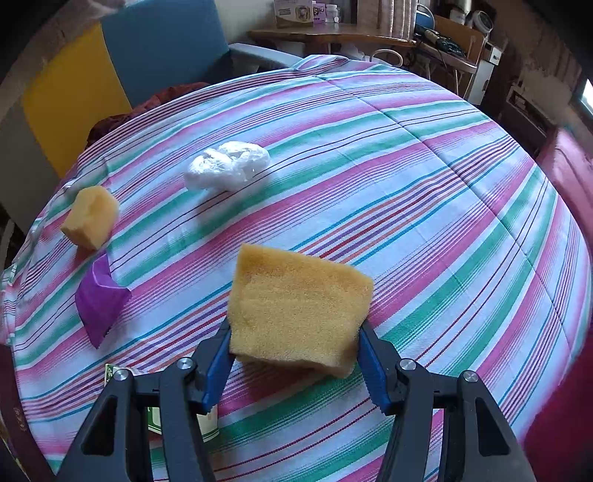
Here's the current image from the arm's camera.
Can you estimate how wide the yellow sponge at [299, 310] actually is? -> 0.065 m
